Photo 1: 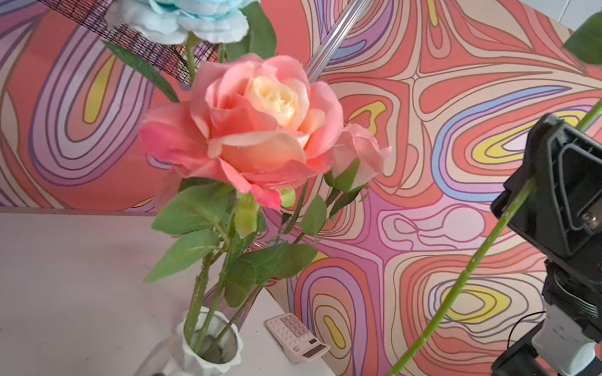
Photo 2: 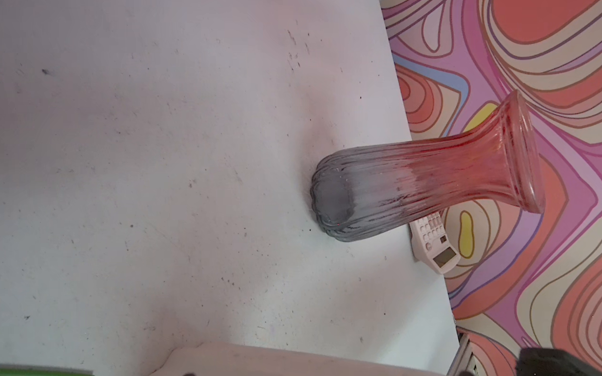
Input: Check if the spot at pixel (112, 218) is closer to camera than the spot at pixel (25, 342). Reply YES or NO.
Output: NO
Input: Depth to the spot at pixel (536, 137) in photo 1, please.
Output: 16.7 cm
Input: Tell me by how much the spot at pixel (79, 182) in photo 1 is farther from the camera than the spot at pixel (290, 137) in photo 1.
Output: 56.4 cm
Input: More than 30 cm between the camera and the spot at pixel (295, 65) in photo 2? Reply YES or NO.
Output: YES
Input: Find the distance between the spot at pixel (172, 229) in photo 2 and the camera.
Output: 25.1 cm
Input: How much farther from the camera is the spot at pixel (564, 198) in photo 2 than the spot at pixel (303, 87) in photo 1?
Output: 35.5 cm
